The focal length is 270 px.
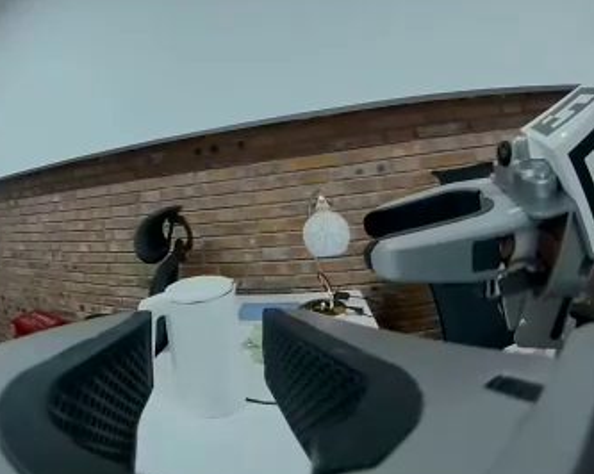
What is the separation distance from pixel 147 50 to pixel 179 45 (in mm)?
165

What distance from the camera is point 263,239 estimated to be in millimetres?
1160

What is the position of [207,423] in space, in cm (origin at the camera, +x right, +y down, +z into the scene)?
(-15.4, 38.9, 49.4)

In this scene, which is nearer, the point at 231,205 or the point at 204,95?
the point at 204,95

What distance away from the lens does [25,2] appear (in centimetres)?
72.7

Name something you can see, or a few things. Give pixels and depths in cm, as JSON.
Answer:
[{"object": "kettle", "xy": [206, 343], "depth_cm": 47.7}]

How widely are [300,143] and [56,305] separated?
176.0 cm

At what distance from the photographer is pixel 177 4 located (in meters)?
0.812

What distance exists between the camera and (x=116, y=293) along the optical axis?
1.234 meters

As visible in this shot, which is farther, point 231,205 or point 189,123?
point 231,205

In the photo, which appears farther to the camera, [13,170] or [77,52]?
[13,170]

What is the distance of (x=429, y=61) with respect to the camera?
87.6 centimetres

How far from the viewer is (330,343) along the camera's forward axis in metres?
0.082

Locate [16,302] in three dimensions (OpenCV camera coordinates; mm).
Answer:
(-1962, 615, 1296)

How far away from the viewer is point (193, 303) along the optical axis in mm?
468

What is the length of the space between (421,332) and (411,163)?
722 mm

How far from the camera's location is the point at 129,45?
0.848 meters

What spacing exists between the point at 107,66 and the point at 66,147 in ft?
1.547
